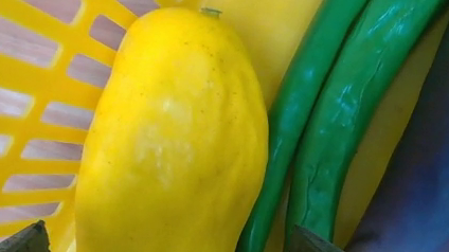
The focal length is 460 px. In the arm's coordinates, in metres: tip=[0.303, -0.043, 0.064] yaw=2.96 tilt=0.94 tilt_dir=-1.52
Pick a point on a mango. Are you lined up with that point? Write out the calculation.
Mango: pixel (169, 178)
Spot straight below the gripper: (167, 235)
Offset right in the picture ≈ 0.004 m
Offset up in the picture ≈ 0.018 m
Picture right, in the arm's axes = (cos(yaw), sin(yaw)) = (cos(2.96), sin(2.96)) = (-0.984, 0.181)
Picture up, in the arm's axes = (-sin(yaw), cos(yaw)) = (-0.181, -0.984)
Move = offset right × picture right + offset up × picture up = 0.004 × (-0.984, 0.181) + 0.018 × (-0.181, -0.984) = (-0.007, -0.017) m
Goal = tip + move = (0.303, -0.043) + (-0.007, -0.017) = (0.296, -0.060) m
Distance to move = √((-0.007)² + (-0.017)²) = 0.018 m
Lined up (within 0.02 m)? 0.018 < 0.02, so yes
